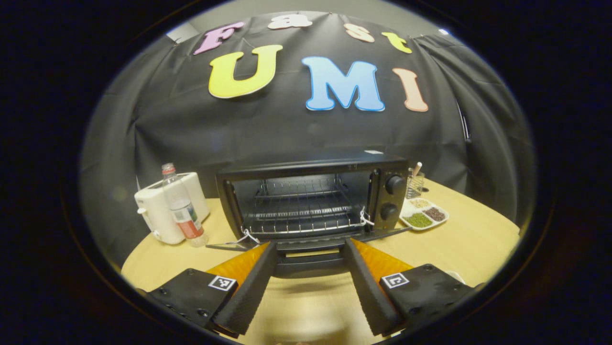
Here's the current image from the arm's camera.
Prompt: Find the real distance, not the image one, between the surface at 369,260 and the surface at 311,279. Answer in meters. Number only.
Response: 0.181

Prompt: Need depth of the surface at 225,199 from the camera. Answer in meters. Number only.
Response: 0.246

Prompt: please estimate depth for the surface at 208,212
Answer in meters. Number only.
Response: 0.441

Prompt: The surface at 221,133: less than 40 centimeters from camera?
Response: no

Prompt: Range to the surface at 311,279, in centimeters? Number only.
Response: 21.3

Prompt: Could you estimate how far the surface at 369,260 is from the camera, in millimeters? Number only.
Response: 96

